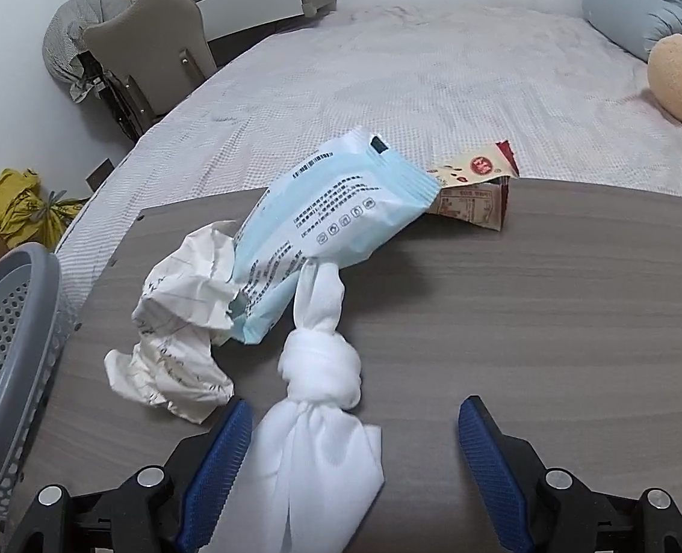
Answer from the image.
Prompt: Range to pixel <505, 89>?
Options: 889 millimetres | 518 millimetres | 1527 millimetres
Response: 518 millimetres

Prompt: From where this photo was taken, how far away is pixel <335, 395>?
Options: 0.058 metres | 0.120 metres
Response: 0.120 metres

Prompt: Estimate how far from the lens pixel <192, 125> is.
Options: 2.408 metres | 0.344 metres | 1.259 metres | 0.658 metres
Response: 0.658 metres

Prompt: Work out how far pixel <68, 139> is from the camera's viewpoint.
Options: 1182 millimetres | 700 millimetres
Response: 1182 millimetres

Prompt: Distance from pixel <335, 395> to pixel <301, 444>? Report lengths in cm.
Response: 2.0 centimetres

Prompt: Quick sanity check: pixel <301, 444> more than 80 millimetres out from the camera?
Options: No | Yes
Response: Yes

